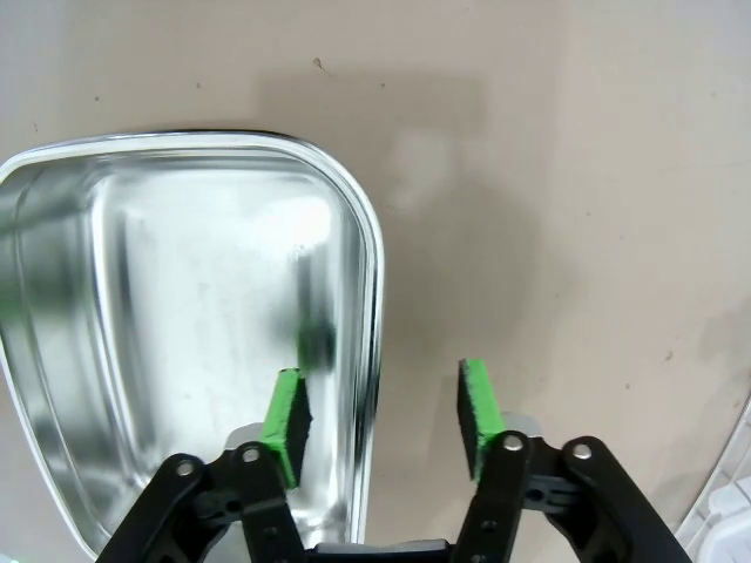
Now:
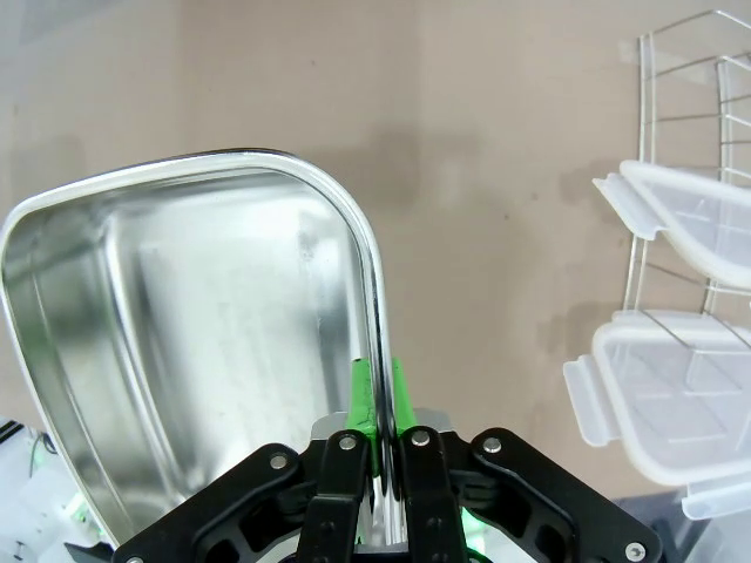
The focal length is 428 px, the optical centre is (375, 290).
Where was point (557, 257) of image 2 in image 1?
[669, 431]
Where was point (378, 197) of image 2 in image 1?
[434, 359]
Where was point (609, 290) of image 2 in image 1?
[707, 457]
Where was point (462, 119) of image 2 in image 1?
[606, 225]
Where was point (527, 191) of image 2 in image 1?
[664, 349]
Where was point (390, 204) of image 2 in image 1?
[453, 372]
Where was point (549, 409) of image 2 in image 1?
out of view
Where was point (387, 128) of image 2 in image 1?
[471, 229]
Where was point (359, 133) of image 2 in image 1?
[412, 233]
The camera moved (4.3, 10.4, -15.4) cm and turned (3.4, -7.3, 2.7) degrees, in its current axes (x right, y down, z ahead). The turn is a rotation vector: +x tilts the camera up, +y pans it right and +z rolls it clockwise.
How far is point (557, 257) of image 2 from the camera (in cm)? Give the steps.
In image 1: (669, 431)
Lens distortion: too large to triangulate
Depth ≈ 31.0 cm
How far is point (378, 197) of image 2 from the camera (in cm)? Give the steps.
In image 1: (434, 359)
Lens distortion: small
With the camera's turn undone = (434, 359) rotated by (-3.4, 7.3, -2.7) degrees = (496, 383)
Disparity in y = 383 - 197 = 186 px
Pixels from centre = 383 - 290 = 93 px
Depth = (focal length * move down - pixels from centre * move ahead) / disparity = (428 * 10.4 - 93 * (-15.4)) / 186 = (4451.2 - (-1432.2)) / 186 = 5883.4 / 186 = 31.6 cm
